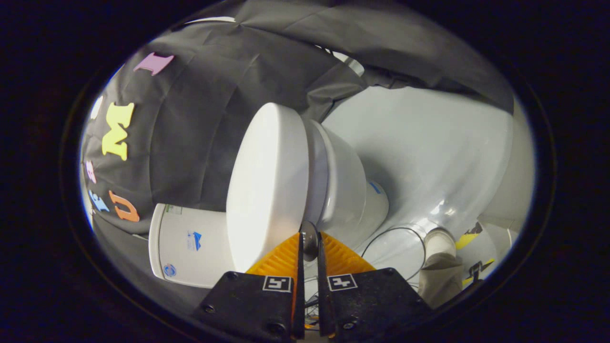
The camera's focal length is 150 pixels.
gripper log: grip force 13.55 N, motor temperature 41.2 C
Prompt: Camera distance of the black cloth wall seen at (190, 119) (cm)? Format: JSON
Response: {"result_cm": 61.2}

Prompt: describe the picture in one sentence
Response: A fisheye wrist view of a black and orange gripper in front of white rounded containers, with dark fabric carrying colorful letters behind them.

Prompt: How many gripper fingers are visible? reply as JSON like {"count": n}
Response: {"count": 2}

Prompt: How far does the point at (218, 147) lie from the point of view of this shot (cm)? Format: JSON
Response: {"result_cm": 81.8}

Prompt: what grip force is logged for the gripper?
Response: The logged grip force is 13.55 N.

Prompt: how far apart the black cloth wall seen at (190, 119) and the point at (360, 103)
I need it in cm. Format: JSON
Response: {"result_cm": 92.4}

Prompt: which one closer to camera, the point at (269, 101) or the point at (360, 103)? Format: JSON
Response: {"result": "point at (360, 103)"}

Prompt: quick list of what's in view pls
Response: white containers, dark fabric, colored letters, gripper fingers, thin cable

